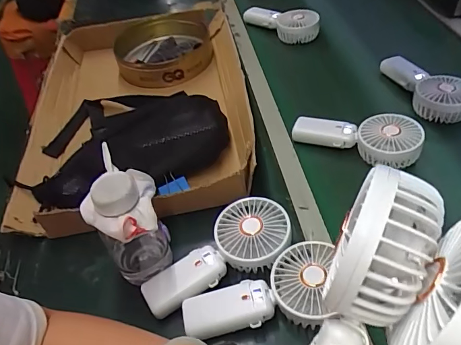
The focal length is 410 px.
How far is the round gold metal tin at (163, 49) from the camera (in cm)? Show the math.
Edge pixels: (113, 52), (213, 52)
True size ≈ 19.9 cm
Size in the image = 213 - 113 = 100 px
Distance from the camera = focal length · true size / size in the image = 410 · 19.9 / 100 = 81.6 cm
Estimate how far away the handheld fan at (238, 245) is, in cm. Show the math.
Edge pixels: (158, 319), (280, 205)
True size ≈ 19.3 cm
Size in the image = √((280 - 158)² + (319 - 205)²) = 167 px
Distance from the camera = focal length · true size / size in the image = 410 · 19.3 / 167 = 47.4 cm
